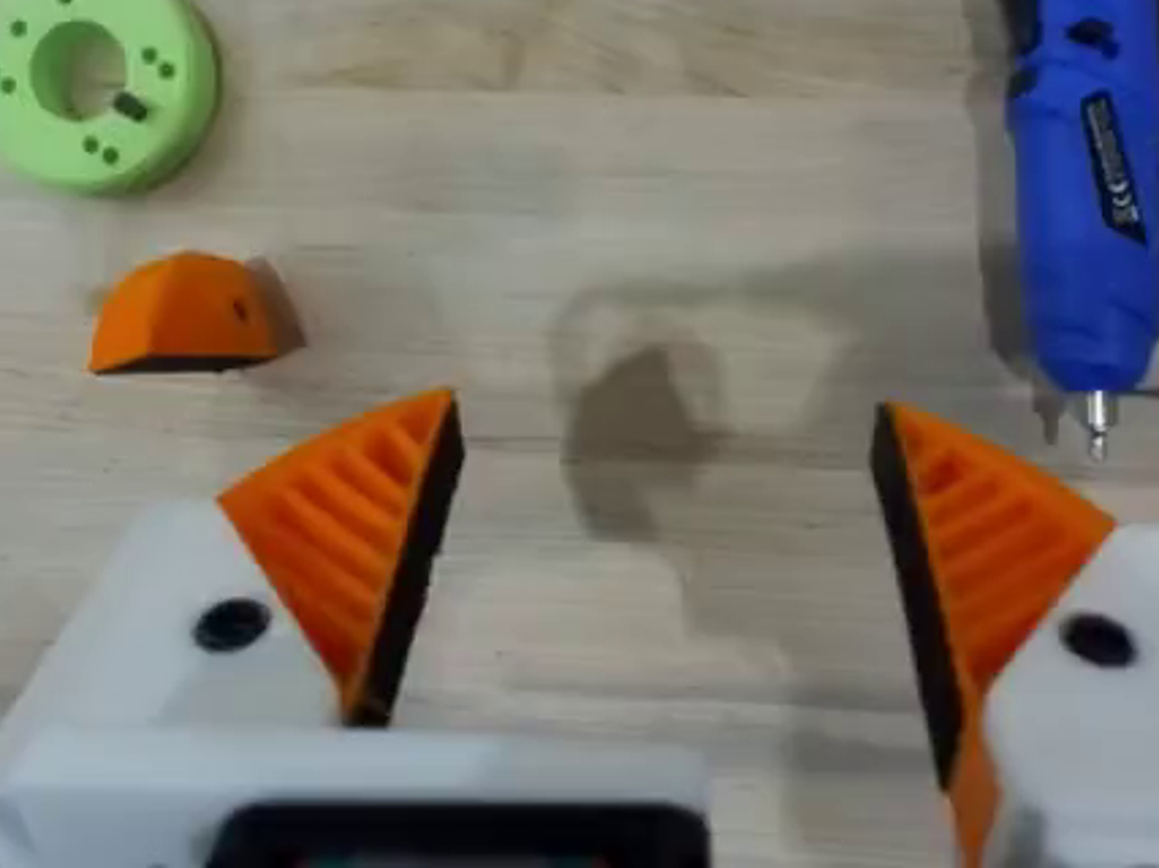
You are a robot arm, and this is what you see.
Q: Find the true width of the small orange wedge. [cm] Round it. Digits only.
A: 4
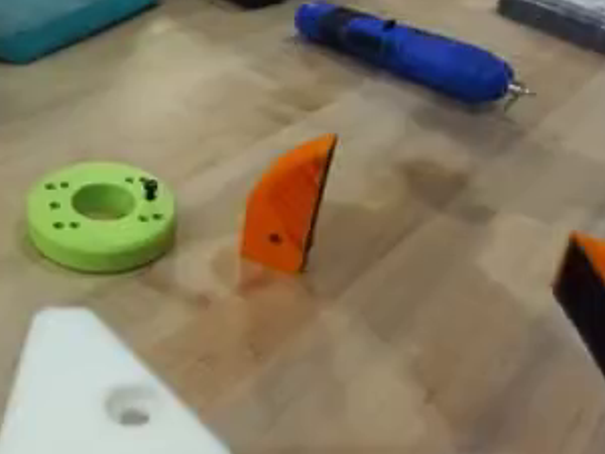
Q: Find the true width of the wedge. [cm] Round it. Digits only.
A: 4
